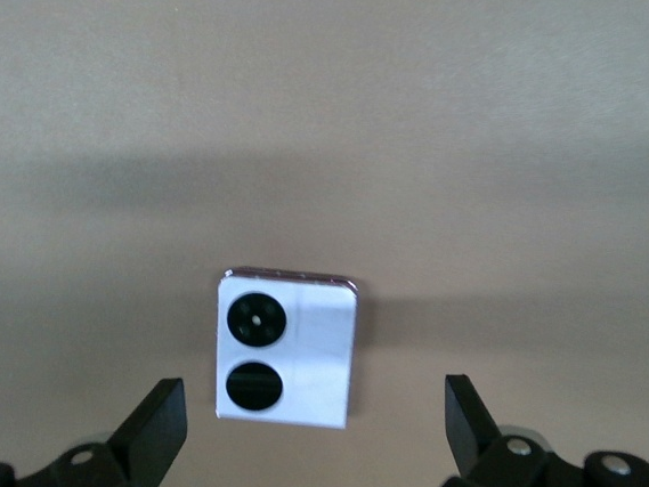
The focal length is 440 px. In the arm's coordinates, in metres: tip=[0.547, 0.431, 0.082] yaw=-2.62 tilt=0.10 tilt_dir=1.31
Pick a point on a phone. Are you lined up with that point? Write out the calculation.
Phone: at (288, 347)
Where the gripper would land: (331, 316)
Gap right in the picture ≈ -0.022 m
Gap up in the picture ≈ -0.017 m
Picture right, in the arm's axes = (cos(yaw), sin(yaw)) = (cos(-2.62), sin(-2.62)) = (-0.867, -0.498)
Picture up, in the arm's axes = (-sin(yaw), cos(yaw)) = (0.498, -0.867)
Move = gap right × picture right + gap up × picture up = -0.022 × (-0.867, -0.498) + (-0.017) × (0.498, -0.867) = (0.011, 0.026) m
Goal = tip + move = (0.547, 0.431) + (0.011, 0.026) = (0.558, 0.457) m
Length of the move = √(0.011² + 0.026²) = 0.028 m
Lined up (within 0.02 m)? 0.028 ≥ 0.02, so no
